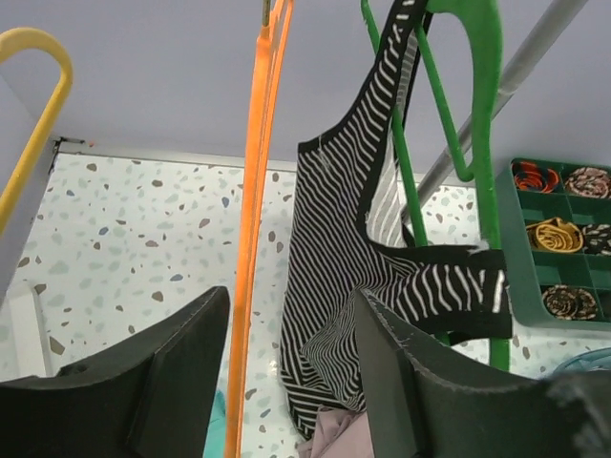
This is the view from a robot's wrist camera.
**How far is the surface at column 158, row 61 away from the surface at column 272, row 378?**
48.0 centimetres

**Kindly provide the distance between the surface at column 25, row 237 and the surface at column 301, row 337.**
46.9 centimetres

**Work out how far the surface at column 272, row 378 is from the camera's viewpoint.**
54.1 centimetres

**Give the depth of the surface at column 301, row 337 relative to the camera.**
46.7 centimetres

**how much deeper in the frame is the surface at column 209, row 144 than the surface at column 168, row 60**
15.6 centimetres

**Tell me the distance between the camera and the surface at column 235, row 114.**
60.5 centimetres

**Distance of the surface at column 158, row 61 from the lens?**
51.6 centimetres

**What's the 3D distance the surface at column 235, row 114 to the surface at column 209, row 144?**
9.5 centimetres

